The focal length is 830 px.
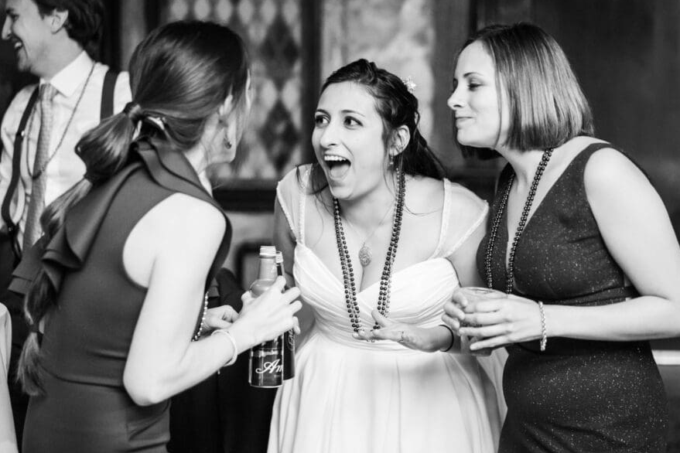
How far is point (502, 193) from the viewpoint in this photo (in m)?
2.22

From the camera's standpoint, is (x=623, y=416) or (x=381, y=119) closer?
(x=623, y=416)

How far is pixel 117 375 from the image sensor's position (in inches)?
59.6

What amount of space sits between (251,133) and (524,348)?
2873mm

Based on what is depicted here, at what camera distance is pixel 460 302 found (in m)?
1.82

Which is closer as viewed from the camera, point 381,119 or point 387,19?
point 381,119

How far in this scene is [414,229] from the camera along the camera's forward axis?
2.46 meters

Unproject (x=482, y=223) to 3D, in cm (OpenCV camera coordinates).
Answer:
(41, -1, 241)

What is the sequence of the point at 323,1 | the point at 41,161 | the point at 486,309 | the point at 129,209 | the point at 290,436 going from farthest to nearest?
the point at 323,1, the point at 41,161, the point at 290,436, the point at 486,309, the point at 129,209

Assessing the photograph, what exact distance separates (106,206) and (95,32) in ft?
8.10

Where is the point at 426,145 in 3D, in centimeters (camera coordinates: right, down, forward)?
(27, -25, 261)

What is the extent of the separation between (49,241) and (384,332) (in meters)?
0.83

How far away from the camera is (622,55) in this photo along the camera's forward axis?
15.3 feet

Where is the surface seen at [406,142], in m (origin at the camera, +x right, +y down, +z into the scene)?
(0.20, -0.26, 2.54)

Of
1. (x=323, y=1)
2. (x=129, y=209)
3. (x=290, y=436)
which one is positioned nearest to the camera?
(x=129, y=209)

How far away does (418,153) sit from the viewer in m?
2.58

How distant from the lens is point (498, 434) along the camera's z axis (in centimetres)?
236

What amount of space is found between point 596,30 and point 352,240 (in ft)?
9.22

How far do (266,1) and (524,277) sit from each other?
3.02m

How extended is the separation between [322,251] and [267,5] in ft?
8.00

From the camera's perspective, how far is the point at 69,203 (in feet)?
5.33

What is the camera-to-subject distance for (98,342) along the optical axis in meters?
1.51

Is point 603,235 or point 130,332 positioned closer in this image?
point 130,332
